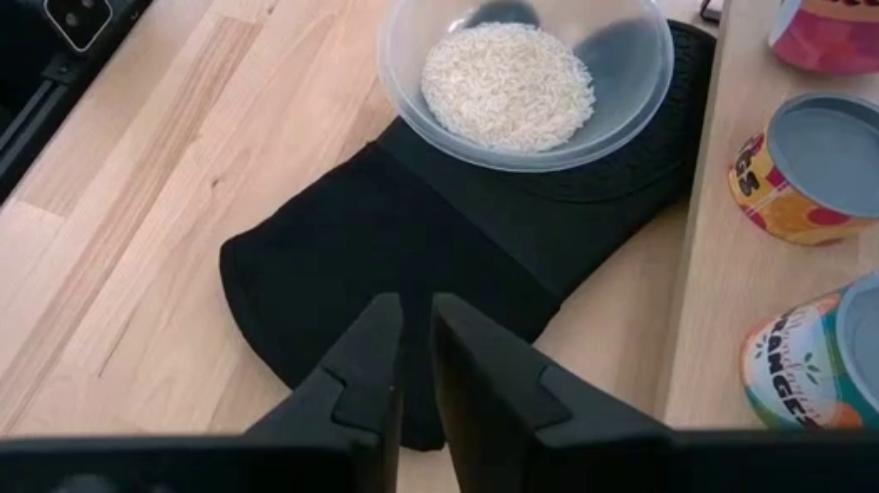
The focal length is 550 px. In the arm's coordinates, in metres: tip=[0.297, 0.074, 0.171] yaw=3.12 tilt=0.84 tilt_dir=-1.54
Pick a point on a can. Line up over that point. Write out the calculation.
Can: pixel (821, 166)
Where the gripper would land: (414, 427)
Gap right in the image ≈ 0.186 m
Gap up in the image ≈ 0.102 m
Image right, in the arm's axes = (cos(yaw), sin(yaw)) = (cos(3.12), sin(3.12)) = (-1.000, 0.022)
Image up, in the arm's axes = (-sin(yaw), cos(yaw)) = (-0.022, -1.000)
Move = gap right * image right + gap up * image up = 0.186 * (-1.000, 0.022) + 0.102 * (-0.022, -1.000) = (-0.188, -0.098) m
New position = tip + move = (0.297, 0.074) + (-0.188, -0.098) = (0.109, -0.024) m
Distance to move = sqrt((-0.188)^2 + (-0.098)^2) = 0.212 m
Lined up already (within 0.02 m)? 0.212 >= 0.02, so no
